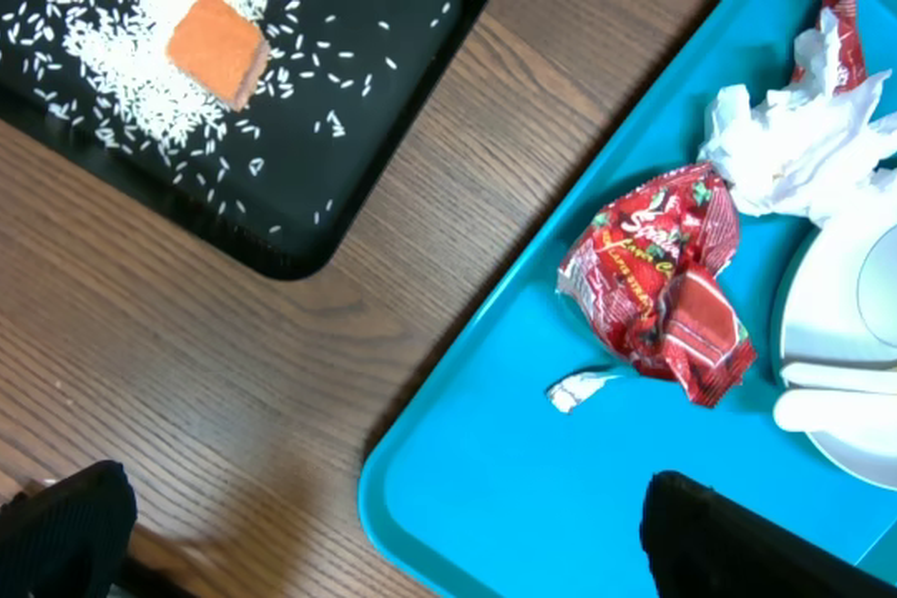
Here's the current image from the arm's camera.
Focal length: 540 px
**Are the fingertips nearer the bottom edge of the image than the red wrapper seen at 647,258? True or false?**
True.

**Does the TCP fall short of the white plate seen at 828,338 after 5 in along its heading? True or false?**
true

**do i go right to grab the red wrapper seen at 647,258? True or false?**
true

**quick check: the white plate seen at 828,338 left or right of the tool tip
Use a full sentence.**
In the photo, the white plate seen at 828,338 is found to the right of the gripper.

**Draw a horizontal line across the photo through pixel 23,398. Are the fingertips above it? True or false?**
False.

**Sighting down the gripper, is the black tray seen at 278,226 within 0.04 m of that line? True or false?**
false

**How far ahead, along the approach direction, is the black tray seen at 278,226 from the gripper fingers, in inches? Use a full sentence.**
Along the gripper's pointing direction, the black tray seen at 278,226 lies ahead of the fingertips by 8.1 in.

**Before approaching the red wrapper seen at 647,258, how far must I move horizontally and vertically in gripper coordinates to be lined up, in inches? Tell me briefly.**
Shift 5.3 in to the right and 1.2 in down.

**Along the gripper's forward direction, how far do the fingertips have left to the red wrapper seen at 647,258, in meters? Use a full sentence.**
The forward offset of the red wrapper seen at 647,258 from the gripper's fingertips along the approach axis is 0.188 m.

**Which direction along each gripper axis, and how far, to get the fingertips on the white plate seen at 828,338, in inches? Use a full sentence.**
Move the gripper 9.7 in to the right, 3.1 in down and 7.4 in forward.

